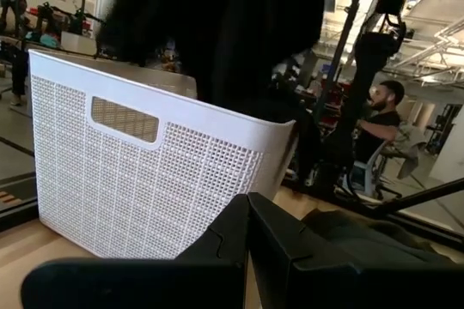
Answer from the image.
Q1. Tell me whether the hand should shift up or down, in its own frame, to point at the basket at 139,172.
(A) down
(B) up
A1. A

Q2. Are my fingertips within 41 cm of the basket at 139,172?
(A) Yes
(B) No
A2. A

